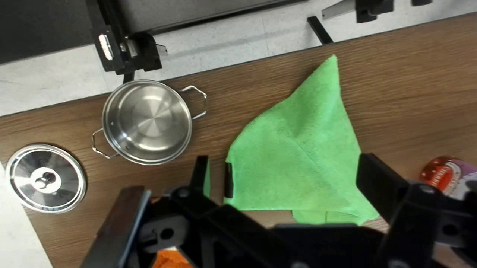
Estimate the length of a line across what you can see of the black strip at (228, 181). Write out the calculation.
Real span ≈ 4.6 cm
Endpoints: (228, 162), (228, 198)
Apparent span = 198 − 162 = 36 px
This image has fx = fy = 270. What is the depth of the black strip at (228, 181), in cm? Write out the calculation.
Distance from the camera = focal length × real span ÷ apparent span = 270 × 4.6 ÷ 36 = 34.5 cm
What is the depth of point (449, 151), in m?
0.37
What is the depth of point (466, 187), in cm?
32.2
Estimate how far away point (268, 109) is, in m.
0.34
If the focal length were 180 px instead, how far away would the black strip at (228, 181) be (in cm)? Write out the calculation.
Distance from the camera = focal length × real span ÷ apparent span = 180 × 4.6 ÷ 36 = 23.0 cm
